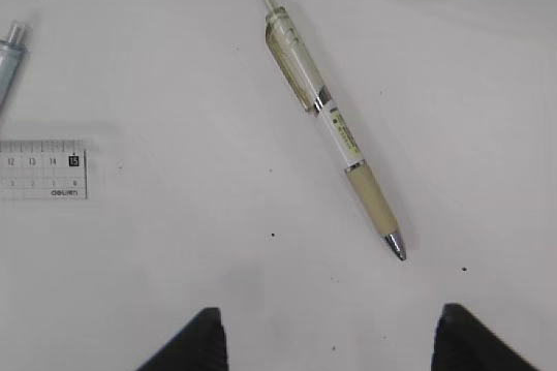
Tell me the gap between the fingertips and the cream-barrelled pen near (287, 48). A rough figure will do. Don't use digits.
=> sixteen centimetres
Left or right of the claw is the ruler?
=> left
Could you tell me how far to the left or right the beige grip is from the fingers? A rough figure will do. Don't use digits.
=> two centimetres to the right
